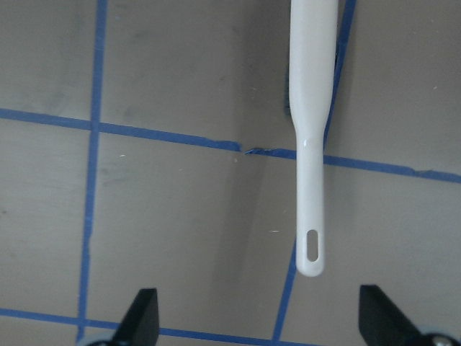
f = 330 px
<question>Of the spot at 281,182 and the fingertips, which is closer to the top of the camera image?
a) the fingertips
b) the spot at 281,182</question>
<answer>b</answer>
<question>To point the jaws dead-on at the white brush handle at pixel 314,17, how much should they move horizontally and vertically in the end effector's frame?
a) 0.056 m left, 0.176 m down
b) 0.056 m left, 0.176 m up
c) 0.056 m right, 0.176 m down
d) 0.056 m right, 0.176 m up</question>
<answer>d</answer>
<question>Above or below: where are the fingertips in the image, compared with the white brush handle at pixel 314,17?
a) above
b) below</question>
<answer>b</answer>
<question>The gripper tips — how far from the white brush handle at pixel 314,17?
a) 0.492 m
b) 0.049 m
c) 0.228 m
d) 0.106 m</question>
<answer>c</answer>
